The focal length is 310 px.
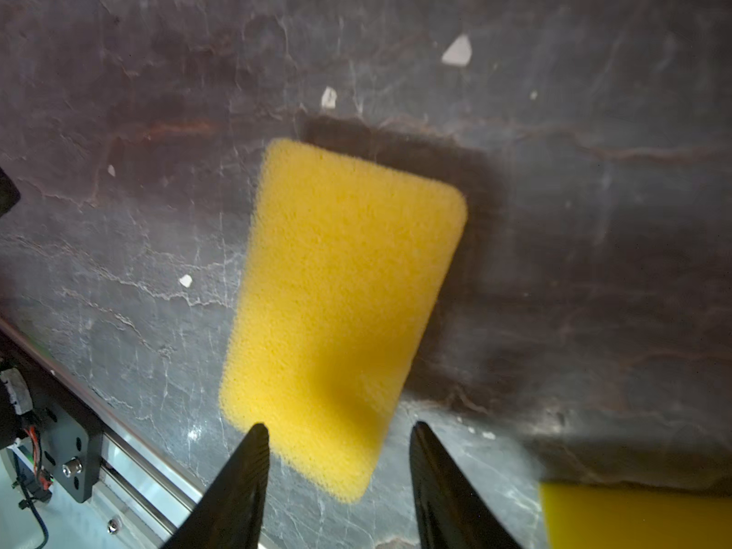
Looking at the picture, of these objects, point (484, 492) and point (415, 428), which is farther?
point (484, 492)

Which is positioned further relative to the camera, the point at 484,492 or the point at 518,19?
the point at 484,492

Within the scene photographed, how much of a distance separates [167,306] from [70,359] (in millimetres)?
122

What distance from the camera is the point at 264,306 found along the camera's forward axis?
0.386ft

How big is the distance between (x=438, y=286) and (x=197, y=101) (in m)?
0.140

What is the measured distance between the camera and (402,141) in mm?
116

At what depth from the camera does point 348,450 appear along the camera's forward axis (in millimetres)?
116

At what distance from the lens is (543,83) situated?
10.1 centimetres

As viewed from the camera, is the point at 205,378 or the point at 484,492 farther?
the point at 205,378

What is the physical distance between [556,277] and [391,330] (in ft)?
0.186

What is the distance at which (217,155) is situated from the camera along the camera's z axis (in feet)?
0.467

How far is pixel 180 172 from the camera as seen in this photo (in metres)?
0.151

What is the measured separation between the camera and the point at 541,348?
0.371 ft

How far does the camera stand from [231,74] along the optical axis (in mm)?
133

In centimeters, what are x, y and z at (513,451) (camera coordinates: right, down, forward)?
(5.3, 6.1, 12.2)

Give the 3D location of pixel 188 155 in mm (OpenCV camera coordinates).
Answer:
(-91, -57, 148)

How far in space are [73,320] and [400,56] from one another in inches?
10.32
